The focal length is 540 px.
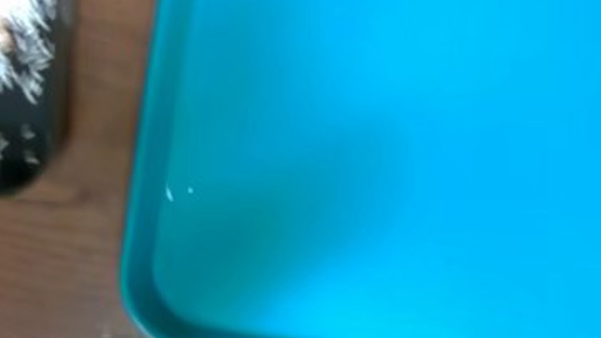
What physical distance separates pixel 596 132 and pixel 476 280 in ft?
0.362

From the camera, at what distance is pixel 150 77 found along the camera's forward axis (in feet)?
0.902

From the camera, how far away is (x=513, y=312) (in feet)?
1.047

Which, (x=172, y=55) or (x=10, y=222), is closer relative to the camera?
(x=172, y=55)

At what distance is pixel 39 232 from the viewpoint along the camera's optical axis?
30.3 centimetres

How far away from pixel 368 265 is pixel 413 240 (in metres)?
0.030

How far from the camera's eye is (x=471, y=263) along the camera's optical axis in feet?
1.024

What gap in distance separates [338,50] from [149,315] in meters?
0.178

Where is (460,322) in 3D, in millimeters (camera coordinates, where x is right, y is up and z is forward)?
(97, -93, 319)

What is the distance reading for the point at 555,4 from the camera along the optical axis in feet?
0.942

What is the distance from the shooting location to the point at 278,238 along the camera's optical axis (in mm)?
305

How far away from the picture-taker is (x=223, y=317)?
31.3 cm

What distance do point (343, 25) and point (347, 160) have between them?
72 mm

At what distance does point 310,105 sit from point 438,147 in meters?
0.075

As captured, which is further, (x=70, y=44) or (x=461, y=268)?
(x=461, y=268)

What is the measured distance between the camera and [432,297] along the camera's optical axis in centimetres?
31.5

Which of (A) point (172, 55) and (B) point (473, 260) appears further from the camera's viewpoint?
(B) point (473, 260)

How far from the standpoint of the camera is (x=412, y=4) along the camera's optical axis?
11.23 inches

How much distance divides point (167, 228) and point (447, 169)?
0.521 feet

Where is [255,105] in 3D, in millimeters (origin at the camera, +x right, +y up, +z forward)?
(-23, 34, 292)

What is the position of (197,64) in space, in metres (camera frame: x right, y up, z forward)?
(-0.053, 0.054, 0.287)
